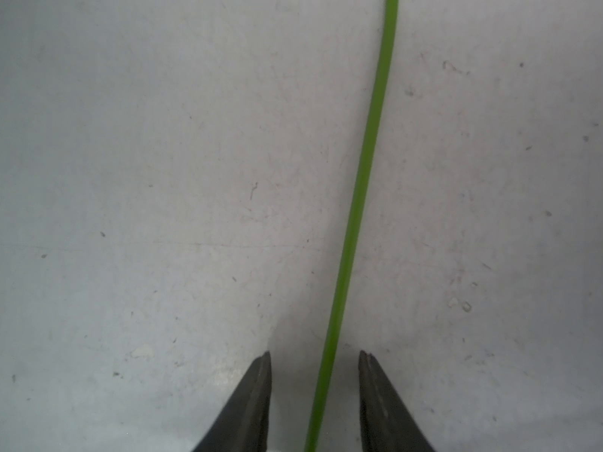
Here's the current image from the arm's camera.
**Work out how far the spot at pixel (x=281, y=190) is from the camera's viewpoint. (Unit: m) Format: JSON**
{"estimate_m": 0.101}

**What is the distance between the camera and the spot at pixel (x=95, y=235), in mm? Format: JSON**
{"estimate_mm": 109}

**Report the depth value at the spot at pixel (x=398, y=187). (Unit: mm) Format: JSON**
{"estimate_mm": 96}

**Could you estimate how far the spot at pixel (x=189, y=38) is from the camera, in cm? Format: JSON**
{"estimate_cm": 10.7}

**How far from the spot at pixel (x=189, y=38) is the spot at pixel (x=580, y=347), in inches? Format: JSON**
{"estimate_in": 7.4}

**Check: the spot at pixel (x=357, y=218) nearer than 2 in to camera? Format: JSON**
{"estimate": false}

